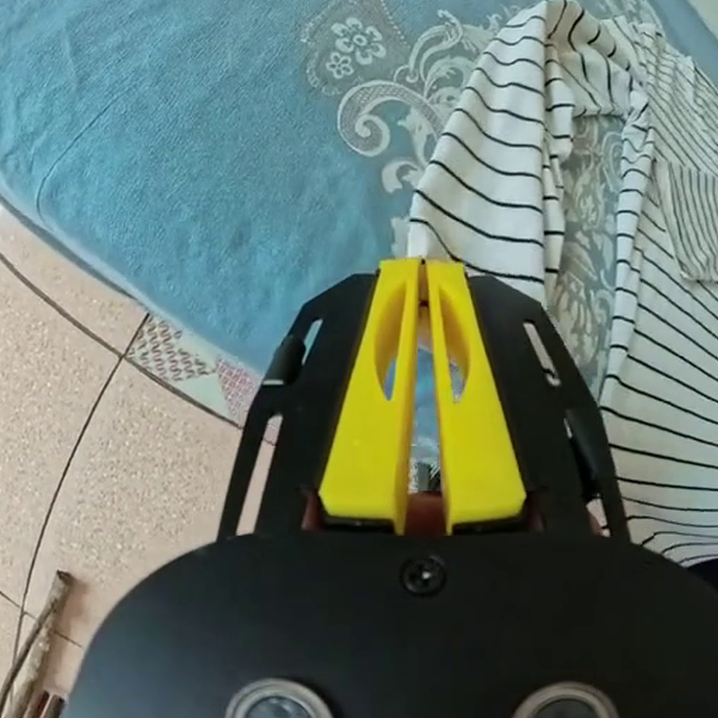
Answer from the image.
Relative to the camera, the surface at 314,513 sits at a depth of 3 in.
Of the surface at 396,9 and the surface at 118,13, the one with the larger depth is the surface at 396,9.
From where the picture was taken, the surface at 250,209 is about 8 in away.
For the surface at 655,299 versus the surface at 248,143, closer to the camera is the surface at 248,143.
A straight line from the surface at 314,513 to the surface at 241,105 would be 9 in long.
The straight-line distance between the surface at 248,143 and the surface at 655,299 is 15 in.
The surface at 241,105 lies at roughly 8 in from the camera.
